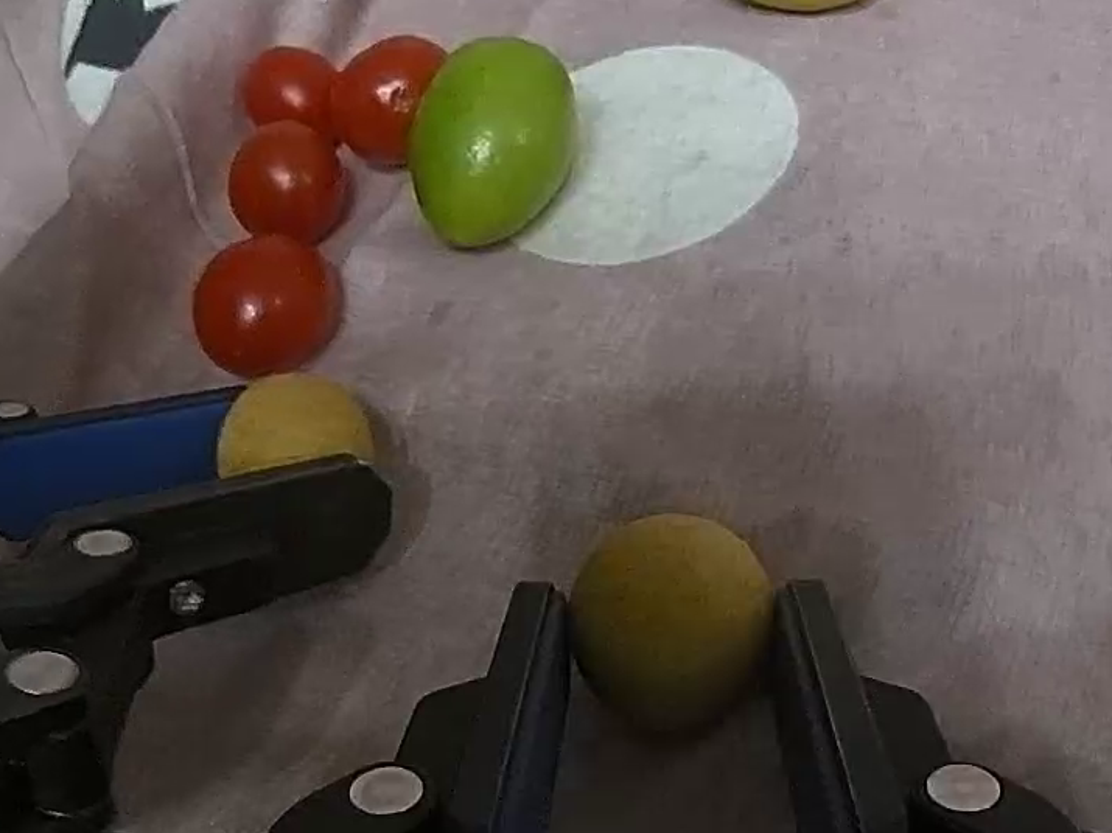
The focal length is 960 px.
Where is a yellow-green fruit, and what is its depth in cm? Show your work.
Pixel: (669, 599)
Edges: (597, 691), (745, 542)
Span in pixels = sqrt((745 - 597)**2 + (691 - 542)**2) = 210 px
True span ~ 2.6 cm
Distance from the camera = focal length * true span / span in pixels = 960 * 2.6 / 210 = 11.9 cm
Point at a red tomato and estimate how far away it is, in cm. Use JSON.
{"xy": [263, 303], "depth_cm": 16.8}
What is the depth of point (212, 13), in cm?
21.0
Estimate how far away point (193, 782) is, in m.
0.119
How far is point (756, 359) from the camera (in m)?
0.161
